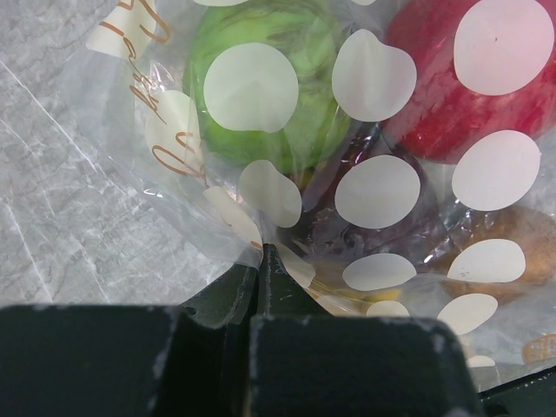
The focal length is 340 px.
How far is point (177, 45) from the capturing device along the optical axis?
138 millimetres

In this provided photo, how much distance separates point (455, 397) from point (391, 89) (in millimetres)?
105

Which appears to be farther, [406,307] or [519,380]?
[519,380]

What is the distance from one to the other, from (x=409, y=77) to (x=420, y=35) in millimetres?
13

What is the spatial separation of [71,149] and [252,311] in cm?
16.0

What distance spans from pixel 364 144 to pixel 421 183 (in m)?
0.03

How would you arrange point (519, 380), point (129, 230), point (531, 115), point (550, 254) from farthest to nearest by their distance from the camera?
point (519, 380) > point (129, 230) > point (550, 254) > point (531, 115)

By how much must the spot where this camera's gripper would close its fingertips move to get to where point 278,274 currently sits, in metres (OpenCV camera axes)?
(0.006, 0.002, -0.045)

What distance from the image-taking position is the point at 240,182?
0.455 feet

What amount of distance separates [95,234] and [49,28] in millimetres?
113

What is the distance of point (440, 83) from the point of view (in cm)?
11.1

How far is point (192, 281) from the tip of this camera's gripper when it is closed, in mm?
96

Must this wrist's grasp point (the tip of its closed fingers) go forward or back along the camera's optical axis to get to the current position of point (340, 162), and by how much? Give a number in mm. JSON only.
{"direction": "back", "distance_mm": 24}

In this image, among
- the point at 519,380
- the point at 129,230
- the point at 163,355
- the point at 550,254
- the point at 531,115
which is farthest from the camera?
the point at 519,380

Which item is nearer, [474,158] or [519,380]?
[474,158]

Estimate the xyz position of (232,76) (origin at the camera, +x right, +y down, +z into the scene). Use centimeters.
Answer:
(-1.5, -4.7, 11.8)

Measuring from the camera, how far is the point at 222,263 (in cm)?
22.1

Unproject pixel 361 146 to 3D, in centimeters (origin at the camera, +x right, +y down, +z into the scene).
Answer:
(3.0, -2.3, 12.2)

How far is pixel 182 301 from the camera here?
232 mm

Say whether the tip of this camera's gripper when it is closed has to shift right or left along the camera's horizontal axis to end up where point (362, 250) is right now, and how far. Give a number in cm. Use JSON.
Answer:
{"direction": "right", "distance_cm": 4.1}

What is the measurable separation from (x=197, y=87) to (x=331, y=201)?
65 mm

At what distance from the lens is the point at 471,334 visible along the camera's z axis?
0.556ft

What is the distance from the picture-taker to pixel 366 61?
11.2 centimetres

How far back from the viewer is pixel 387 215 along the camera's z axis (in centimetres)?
12.8

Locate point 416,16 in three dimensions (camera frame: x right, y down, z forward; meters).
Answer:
(0.046, -0.063, 0.110)

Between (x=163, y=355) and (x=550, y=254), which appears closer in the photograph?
(x=163, y=355)

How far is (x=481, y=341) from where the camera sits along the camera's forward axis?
0.17 m
